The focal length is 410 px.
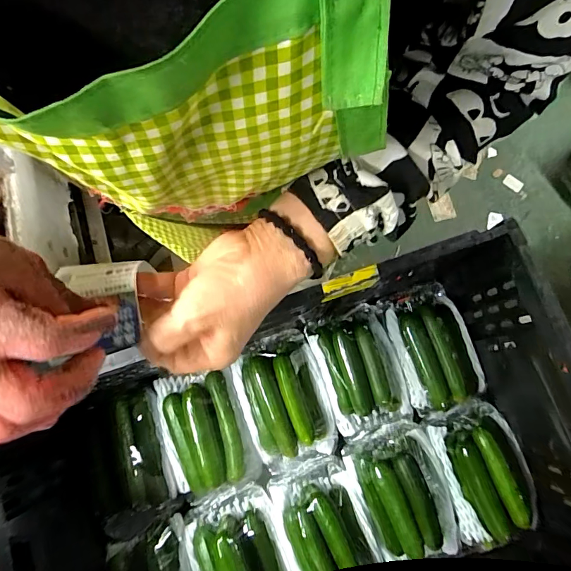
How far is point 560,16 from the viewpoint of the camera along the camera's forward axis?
0.214m

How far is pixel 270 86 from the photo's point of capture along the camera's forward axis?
0.504 feet

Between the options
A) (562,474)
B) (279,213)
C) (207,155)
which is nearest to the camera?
(207,155)

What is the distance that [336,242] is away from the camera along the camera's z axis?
271 millimetres

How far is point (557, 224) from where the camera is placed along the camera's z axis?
1.280 metres

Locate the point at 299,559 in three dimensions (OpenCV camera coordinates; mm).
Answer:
(17, 348, 518)

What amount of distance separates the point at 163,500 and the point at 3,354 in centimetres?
40.7

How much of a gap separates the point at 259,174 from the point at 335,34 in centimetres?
8.4

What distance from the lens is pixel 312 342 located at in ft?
1.905

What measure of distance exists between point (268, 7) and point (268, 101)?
3.4 centimetres

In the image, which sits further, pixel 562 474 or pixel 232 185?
pixel 562 474

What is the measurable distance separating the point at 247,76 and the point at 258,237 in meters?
0.133

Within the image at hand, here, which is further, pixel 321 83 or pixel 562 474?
pixel 562 474

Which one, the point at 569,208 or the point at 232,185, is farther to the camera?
the point at 569,208

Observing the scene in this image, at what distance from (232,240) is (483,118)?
0.599 ft

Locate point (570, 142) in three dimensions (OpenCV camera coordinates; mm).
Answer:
(952, -477, 1360)

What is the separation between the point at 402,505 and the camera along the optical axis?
50.3cm

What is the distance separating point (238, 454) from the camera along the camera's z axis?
530 millimetres

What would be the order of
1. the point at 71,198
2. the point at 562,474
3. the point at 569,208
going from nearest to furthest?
the point at 562,474
the point at 71,198
the point at 569,208

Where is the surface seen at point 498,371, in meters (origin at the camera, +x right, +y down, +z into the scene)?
(0.287, 0.117, 0.550)

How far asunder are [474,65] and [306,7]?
16.2cm

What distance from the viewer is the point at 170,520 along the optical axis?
525 millimetres

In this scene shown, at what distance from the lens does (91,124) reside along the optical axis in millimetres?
136
